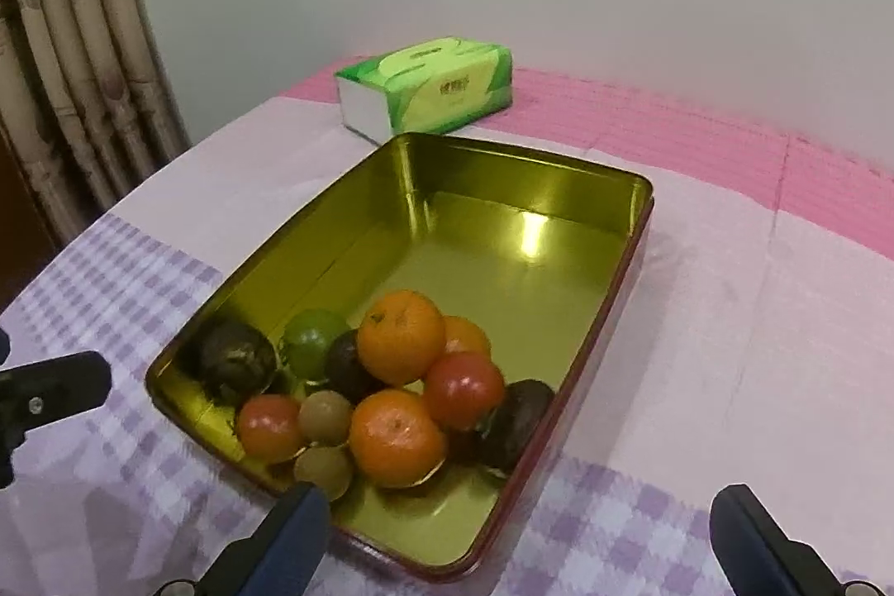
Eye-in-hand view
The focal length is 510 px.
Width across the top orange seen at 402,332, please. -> 38 millimeters or so.
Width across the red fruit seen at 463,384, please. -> 32 millimeters or so.
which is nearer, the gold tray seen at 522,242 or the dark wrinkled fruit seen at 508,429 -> The dark wrinkled fruit.
